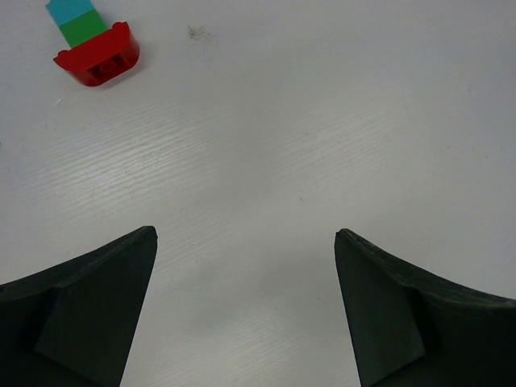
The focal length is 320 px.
Question: does the green brick fall within 3.6 inches of gripper tips
A) Yes
B) No
Answer: B

